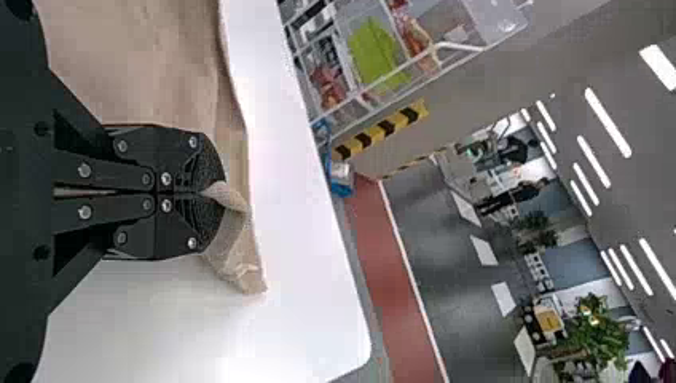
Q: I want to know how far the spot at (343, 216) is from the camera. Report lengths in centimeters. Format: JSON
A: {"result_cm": 246.6}
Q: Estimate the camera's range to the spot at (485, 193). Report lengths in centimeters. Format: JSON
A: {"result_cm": 852.0}
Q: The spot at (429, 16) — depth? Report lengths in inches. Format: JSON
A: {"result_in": 96.4}
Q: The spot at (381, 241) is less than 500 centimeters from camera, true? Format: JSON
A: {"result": true}
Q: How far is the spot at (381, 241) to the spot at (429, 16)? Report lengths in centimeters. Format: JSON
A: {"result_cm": 174.1}
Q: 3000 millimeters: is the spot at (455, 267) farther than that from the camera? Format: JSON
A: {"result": true}
